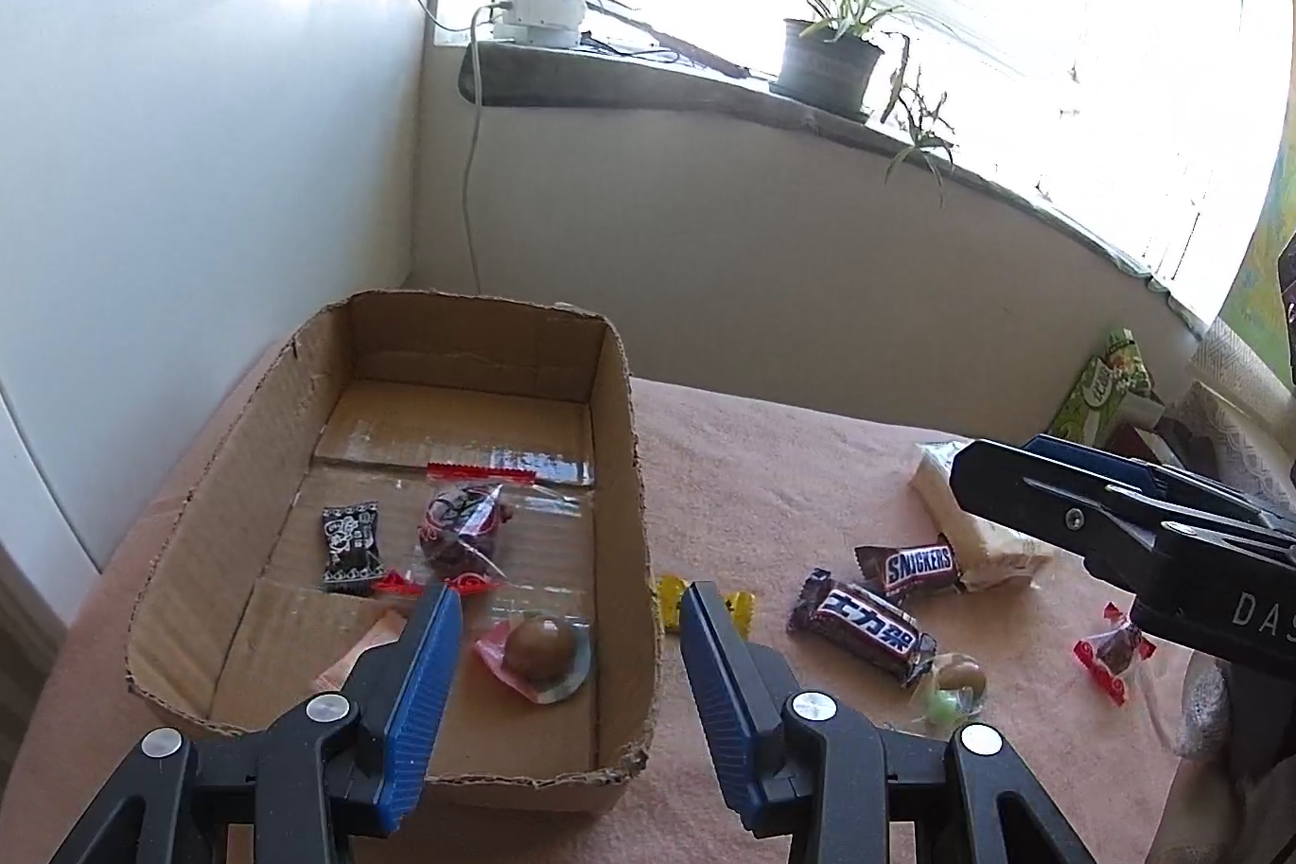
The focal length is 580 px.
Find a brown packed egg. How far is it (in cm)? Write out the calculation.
Position in the image: (542, 647)
Edge pixels: (503, 650), (574, 650)
Size in the image = 574 - 503 = 71 px
Real size ≈ 2.8 cm
Distance from the camera = focal length · real size / size in the image = 580 · 2.8 / 71 = 22.9 cm
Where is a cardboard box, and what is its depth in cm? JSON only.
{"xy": [390, 383], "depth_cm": 35.5}
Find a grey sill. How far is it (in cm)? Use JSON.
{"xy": [521, 76], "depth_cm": 59.3}
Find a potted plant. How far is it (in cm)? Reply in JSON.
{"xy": [831, 59], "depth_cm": 57.1}
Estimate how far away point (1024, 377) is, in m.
0.803
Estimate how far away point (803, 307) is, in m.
0.757
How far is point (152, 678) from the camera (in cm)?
14.5
